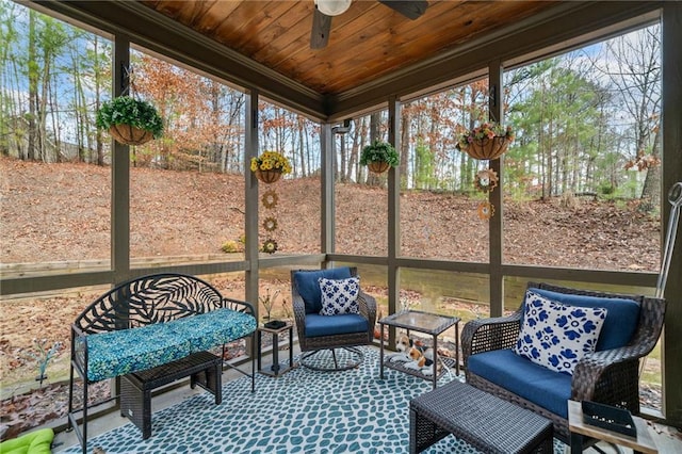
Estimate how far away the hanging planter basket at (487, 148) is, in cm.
269.3
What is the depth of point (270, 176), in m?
3.29
